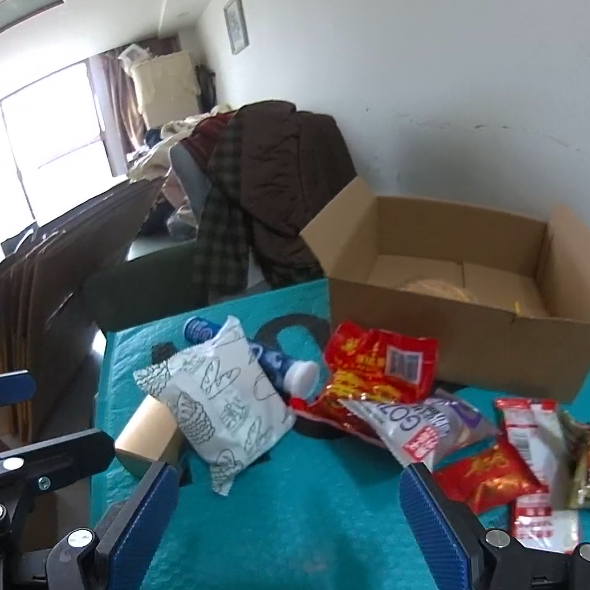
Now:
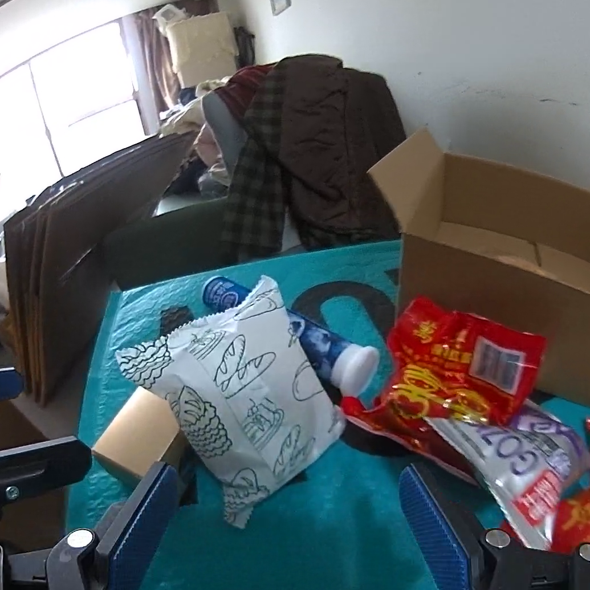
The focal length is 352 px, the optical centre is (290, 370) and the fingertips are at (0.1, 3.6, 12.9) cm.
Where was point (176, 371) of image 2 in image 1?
[175, 383]
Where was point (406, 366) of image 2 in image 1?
[336, 372]
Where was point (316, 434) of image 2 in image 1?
[273, 424]
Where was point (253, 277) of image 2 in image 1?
[223, 316]
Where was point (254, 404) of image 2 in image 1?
[228, 402]
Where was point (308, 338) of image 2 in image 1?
[265, 359]
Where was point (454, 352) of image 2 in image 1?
[372, 359]
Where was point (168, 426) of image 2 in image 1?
[169, 424]
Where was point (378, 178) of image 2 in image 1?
[307, 238]
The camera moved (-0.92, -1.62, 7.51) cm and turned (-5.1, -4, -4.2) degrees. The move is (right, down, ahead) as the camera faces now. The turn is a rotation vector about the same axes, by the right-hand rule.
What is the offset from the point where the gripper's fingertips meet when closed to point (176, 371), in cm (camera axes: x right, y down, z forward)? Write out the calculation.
Same point in image 1: (175, 383)
Lens distortion: small
Corrected for the turn = (175, 383) rotated by (5.1, 4, 4.2) degrees = (202, 344)
Shift in y = 344 - 371 = -27 px
Pixels from centre = 344 - 370 = -26 px
Depth = (focal length · move down - pixels from centre · move ahead) / shift = (352 · (-1.62) - (-26) · 7.51) / (-27) = (-570.24 - (-195.26)) / (-27) = -374.98 / (-27) = 13.9 cm
Right of the camera ≈ -4.7 cm
Down from the camera ≈ 0.1 cm
From the fingertips = (right, down, depth) - fingertips = (-4.7, 0.1, 13.9) - (0.1, 3.6, 12.9) = (-4.8, -3.5, 1.0) cm
Would closing now pinch that exact spot? no
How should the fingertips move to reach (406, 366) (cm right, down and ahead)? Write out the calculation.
Same point in image 1: (336, 372)
Lens distortion: too large to triangulate
Estimated depth ≈ 18.2 cm
Right of the camera ≈ 6.2 cm
Down from the camera ≈ -0.2 cm
From the fingertips = (right, down, depth) - fingertips = (6.2, -0.2, 18.2) - (0.1, 3.6, 12.9) = (6.1, -3.8, 5.3) cm
Would closing now pinch that exact spot? no
